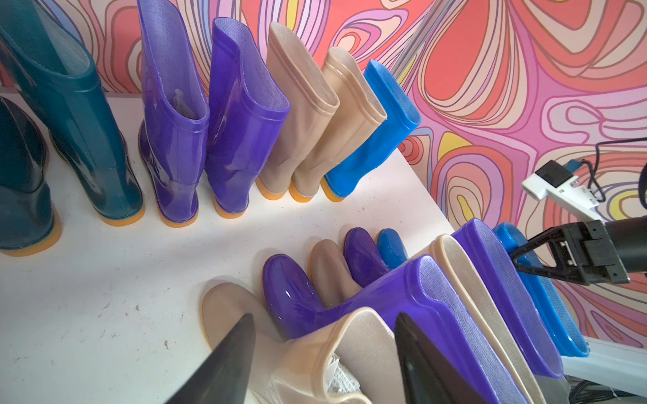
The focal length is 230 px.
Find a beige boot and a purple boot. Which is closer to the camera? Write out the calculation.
Beige boot: pixel (293, 68), depth ~ 30.7 cm
Purple boot: pixel (248, 101), depth ~ 23.6 cm
Comparison: 23.6 < 30.7
Closer to the camera: purple boot
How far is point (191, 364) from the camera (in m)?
0.314
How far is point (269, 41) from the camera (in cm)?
33.0
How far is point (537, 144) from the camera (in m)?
0.577
